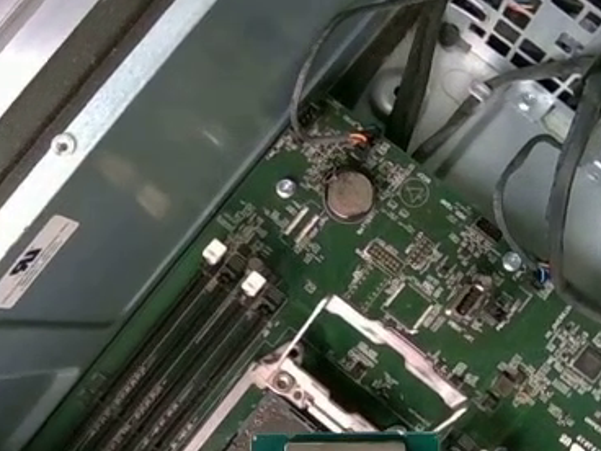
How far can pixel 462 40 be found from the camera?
0.302 meters

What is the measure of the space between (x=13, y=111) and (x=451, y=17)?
0.216 meters

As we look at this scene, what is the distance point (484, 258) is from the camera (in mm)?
273

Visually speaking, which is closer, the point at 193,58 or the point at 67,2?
the point at 193,58

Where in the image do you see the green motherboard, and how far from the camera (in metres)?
(570, 420), 0.260 metres

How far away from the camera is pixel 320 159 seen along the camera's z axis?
0.283m

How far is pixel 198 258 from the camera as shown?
0.276m

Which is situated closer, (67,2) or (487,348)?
(487,348)

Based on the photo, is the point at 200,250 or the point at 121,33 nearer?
the point at 121,33

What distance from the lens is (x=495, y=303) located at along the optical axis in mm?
266

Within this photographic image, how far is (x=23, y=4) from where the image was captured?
0.323 meters

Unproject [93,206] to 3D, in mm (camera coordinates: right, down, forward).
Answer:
(-57, -5, 180)

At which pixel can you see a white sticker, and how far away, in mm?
(28, 260), 167 mm

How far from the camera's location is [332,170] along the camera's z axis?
0.276 metres

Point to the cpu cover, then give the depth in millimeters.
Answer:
(391, 345), 267 millimeters

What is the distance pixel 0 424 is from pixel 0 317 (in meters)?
0.091

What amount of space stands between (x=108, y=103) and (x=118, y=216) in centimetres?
7.2

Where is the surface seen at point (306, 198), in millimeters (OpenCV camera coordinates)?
(2, -11, 280)

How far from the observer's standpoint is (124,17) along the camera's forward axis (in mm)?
135
